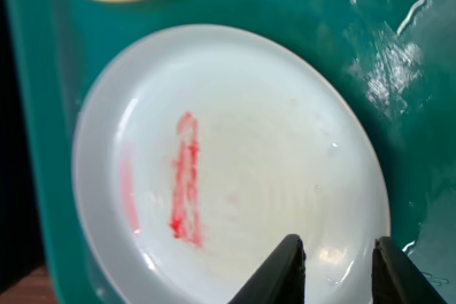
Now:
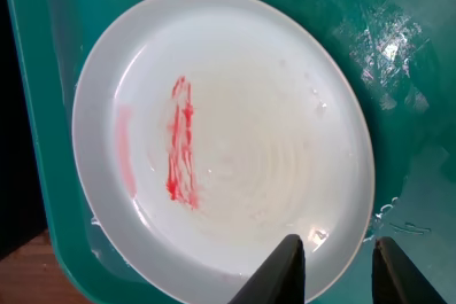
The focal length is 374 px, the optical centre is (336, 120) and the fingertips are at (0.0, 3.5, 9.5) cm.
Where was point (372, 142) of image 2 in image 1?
[386, 186]
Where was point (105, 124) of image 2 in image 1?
[108, 158]
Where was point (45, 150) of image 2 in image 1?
[46, 184]
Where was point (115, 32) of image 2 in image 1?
[119, 67]
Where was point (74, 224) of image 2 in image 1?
[75, 261]
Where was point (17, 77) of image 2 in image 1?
[18, 107]
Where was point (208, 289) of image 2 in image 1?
out of view
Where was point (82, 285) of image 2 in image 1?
out of view
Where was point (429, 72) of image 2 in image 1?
[448, 115]
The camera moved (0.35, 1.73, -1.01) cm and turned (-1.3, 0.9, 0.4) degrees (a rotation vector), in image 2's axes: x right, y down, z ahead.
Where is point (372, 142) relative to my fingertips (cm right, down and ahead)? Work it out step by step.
Match in image 1: (386, 186)
Lens distortion: small
Corrected for the turn = (386, 186) rotated by (1.3, -0.9, -0.4) degrees = (380, 177)
Shift in y = 177 - 142 = 35 px
Pixels from centre = 177 - 120 = 57 px
Depth = (focal length * move down - pixels from centre * move ahead) / shift = (374 * 1.73 - 57 * (-1.01)) / 35 = (647.02 - (-57.57)) / 35 = 704.59 / 35 = 20.1 cm
Right of the camera = (x - centre x) * depth / focal length = (372 - 336) * 20.1 / 374 = 1.9 cm
Down from the camera = (y - centre y) * depth / focal length = (142 - 120) * 20.1 / 374 = 1.2 cm
Offset = (right, down, depth) - fingertips = (1.9, 1.2, 20.1) - (0.0, 3.5, 9.5) = (1.9, -2.3, 10.6) cm
Between the fingers? no
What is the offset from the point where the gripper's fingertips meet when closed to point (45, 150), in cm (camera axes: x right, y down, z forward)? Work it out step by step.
Match in image 1: (46, 184)
Lens distortion: small
Corrected for the turn = (46, 184) rotated by (1.3, -0.9, -0.4) degrees = (38, 178)
Shift in y = 178 - 150 = 28 px
Pixels from centre = 178 - 120 = 58 px
Depth = (focal length * move down - pixels from centre * move ahead) / shift = (374 * 1.73 - 58 * (-1.01)) / 28 = (647.02 - (-58.58)) / 28 = 705.6 / 28 = 25.2 cm
Right of the camera ≈ -19.9 cm
Down from the camera ≈ 2.1 cm
Offset = (right, down, depth) - fingertips = (-19.9, 2.1, 25.2) - (0.0, 3.5, 9.5) = (-19.9, -1.4, 15.7) cm
Between the fingers? no
